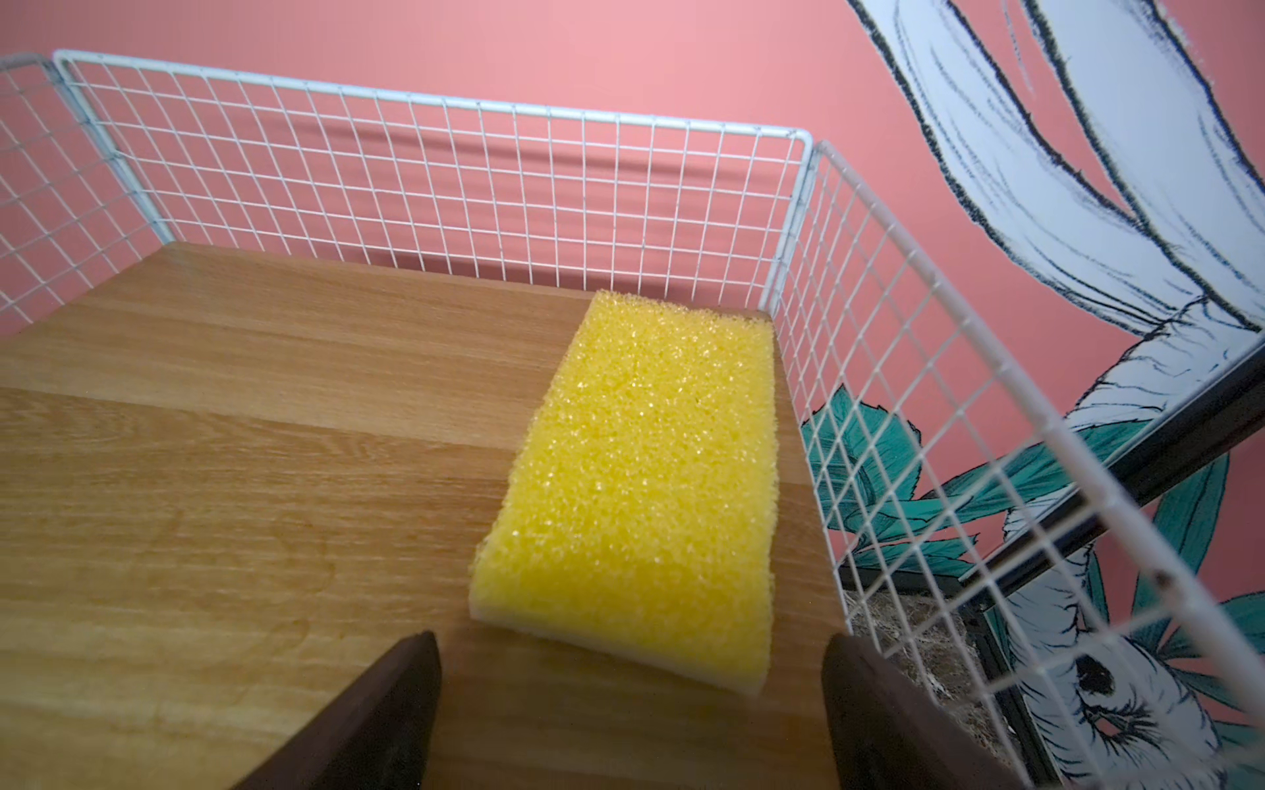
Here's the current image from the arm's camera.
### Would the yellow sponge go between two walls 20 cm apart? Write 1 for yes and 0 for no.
1

